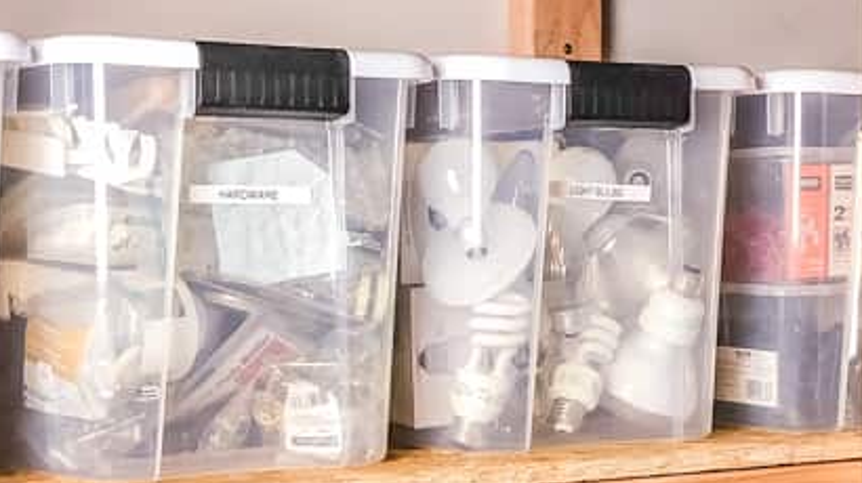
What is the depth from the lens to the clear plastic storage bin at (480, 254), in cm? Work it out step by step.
Edge pixels: (492, 56), (453, 451)
Actual size parallel to the image plane ≈ 29.5 cm
Apparent size = √((492 - 453)² + (451 - 56)²) = 397 px
Focal length ≈ 2330 px
Depth = focal length · actual size / apparent size = 2330 · 29.5 / 397 = 173.1 cm
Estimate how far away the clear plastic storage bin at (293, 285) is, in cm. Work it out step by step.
Edge pixels: (310, 48), (266, 469)
Actual size parallel to the image plane ≈ 29.6 cm
Apparent size = √((310 - 266)² + (469 - 48)²) = 423 px
Depth = focal length · actual size / apparent size = 2330 · 29.6 / 423 = 163.0 cm
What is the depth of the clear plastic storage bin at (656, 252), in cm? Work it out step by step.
Edge pixels: (656, 64), (615, 442)
Actual size parallel to the image plane ≈ 29.5 cm
Apparent size = √((656 - 615)² + (442 - 64)²) = 380 px
Depth = focal length · actual size / apparent size = 2330 · 29.5 / 380 = 180.9 cm
